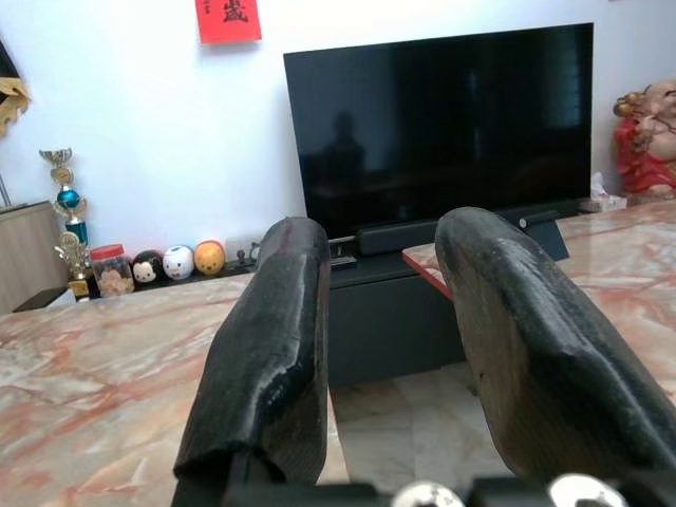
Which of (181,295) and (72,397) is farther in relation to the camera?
(181,295)

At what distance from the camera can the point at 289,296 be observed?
6.5 cm

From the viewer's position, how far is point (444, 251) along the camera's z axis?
96mm

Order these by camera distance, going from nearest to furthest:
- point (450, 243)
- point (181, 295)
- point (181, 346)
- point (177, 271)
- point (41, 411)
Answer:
point (450, 243)
point (41, 411)
point (181, 346)
point (181, 295)
point (177, 271)

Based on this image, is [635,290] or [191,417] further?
[635,290]

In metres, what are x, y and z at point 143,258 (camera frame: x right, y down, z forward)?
(-0.695, 0.030, 1.474)

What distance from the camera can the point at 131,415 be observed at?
1.482 feet

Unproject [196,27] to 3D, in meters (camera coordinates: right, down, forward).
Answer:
(-0.483, -0.738, 1.398)

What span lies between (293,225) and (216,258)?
57.88 inches

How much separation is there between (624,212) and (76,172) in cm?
163.7

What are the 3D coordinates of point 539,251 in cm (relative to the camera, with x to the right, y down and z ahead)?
(3.4, 0.0, 7.4)

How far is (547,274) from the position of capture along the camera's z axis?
6.7 centimetres

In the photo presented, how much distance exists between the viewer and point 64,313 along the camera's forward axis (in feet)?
2.69

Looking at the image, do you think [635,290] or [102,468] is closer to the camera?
[102,468]

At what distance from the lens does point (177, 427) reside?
42.2cm

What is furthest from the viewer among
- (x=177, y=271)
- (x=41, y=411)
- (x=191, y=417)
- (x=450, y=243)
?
(x=177, y=271)

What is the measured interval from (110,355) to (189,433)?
0.64 meters

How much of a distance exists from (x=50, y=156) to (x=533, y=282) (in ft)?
5.57

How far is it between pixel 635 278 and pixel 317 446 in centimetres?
68.2

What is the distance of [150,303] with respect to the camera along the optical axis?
2.639ft

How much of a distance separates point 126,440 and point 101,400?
0.10m

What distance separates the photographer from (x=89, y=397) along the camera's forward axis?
0.50m

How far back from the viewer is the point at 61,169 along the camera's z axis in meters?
1.42
